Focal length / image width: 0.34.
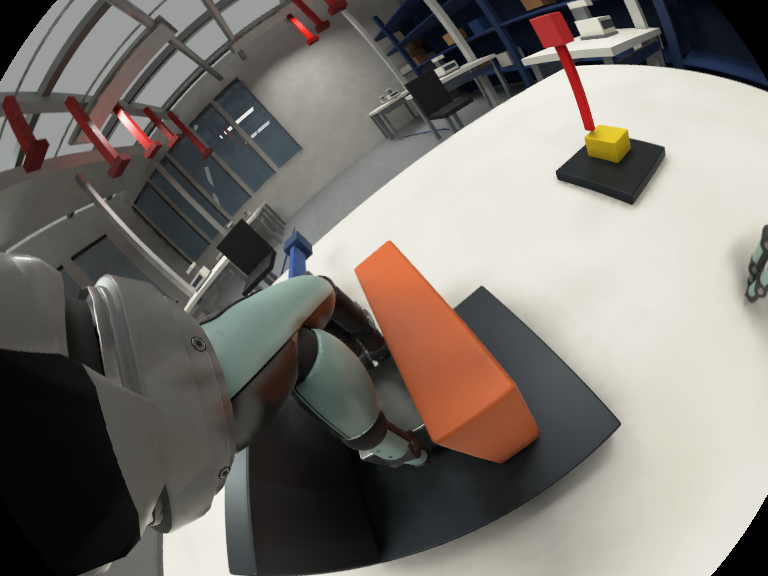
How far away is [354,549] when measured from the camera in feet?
0.337

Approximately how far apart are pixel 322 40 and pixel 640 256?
7.238 m

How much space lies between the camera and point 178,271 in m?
5.306

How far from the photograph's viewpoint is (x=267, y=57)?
3.988 m

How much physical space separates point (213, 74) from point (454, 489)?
6.486 m

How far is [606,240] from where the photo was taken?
191 mm

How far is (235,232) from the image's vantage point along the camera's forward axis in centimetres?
219.9

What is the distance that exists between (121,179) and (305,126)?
4.301 meters

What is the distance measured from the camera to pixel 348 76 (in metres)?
4.804

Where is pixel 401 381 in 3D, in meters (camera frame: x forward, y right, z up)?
(0.156, 0.011, -0.058)

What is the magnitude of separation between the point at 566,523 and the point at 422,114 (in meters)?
3.827

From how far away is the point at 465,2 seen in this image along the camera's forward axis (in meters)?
2.187

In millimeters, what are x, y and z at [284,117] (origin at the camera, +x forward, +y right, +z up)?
(4924, -2318, 3972)

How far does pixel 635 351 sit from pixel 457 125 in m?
2.954

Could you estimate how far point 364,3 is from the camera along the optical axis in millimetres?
3737

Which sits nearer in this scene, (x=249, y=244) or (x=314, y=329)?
(x=314, y=329)

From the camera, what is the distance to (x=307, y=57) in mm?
4279

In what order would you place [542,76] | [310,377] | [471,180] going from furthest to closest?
[542,76]
[471,180]
[310,377]

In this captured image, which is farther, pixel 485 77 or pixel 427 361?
pixel 485 77

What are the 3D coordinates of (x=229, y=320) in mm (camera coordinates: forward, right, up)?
(68, -45, -10)

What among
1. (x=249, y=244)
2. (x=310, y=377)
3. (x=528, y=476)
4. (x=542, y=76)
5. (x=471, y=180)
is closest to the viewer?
(x=310, y=377)

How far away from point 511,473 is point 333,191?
17.378 feet

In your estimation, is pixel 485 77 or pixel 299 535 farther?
pixel 485 77
